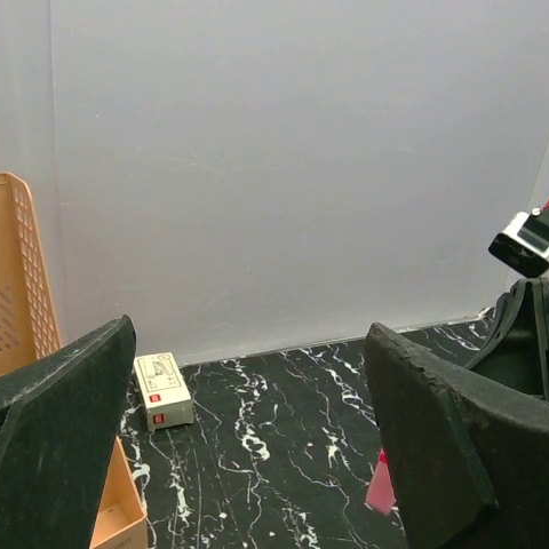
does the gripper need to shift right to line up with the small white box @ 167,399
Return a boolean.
false
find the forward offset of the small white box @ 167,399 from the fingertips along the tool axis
Still 0.145 metres.
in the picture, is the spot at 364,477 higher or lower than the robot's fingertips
In the picture, the spot at 364,477 appears lower than the robot's fingertips.
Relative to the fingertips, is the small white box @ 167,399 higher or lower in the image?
In the image, the small white box @ 167,399 appears lower than the fingertips.
